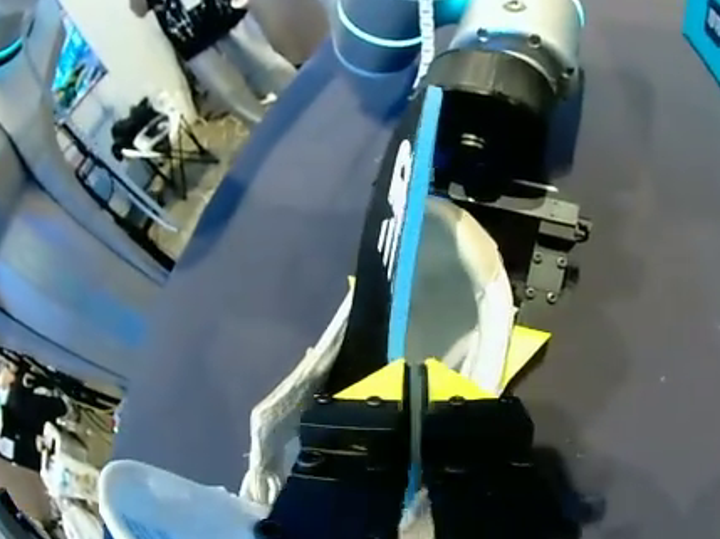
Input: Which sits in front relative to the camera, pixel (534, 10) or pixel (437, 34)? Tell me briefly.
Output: The closer one is pixel (534, 10).
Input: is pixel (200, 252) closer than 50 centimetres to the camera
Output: Yes
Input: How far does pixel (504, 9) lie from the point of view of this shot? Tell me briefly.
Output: Approximately 16.8 centimetres.
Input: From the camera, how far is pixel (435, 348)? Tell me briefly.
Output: The camera is 15.6 centimetres from pixel (435, 348).
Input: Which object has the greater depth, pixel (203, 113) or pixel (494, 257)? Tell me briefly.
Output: My answer is pixel (203, 113).
